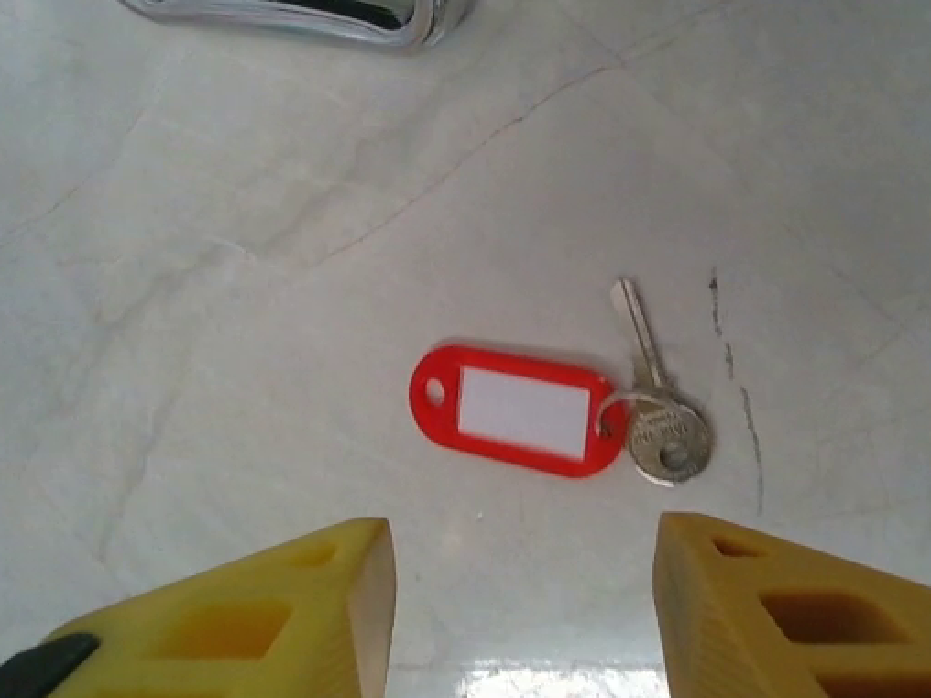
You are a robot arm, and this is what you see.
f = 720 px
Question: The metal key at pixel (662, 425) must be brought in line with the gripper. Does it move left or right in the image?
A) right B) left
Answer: B

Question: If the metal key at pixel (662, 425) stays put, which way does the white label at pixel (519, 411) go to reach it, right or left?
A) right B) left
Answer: A

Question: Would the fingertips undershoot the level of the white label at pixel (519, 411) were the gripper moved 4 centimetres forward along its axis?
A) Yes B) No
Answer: A

